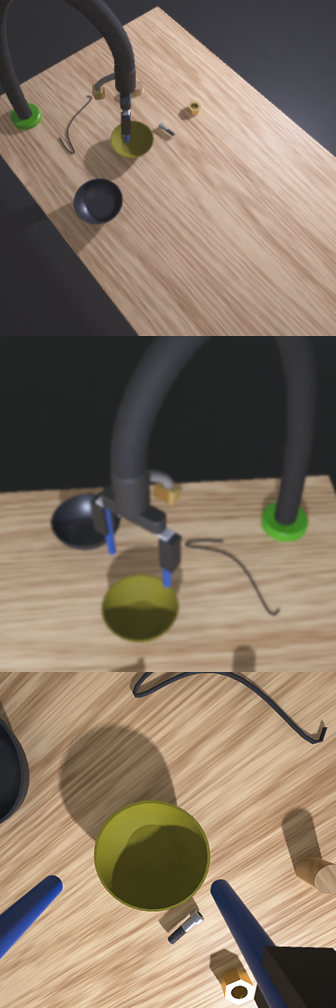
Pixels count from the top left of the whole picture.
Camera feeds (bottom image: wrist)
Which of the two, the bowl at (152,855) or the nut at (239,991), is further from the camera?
the nut

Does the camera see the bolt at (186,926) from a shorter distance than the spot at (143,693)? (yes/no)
no

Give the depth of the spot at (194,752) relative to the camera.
8.9 in

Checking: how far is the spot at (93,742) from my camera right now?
8.6 in

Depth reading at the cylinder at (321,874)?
9.2 in

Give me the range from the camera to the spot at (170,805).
7.8 in

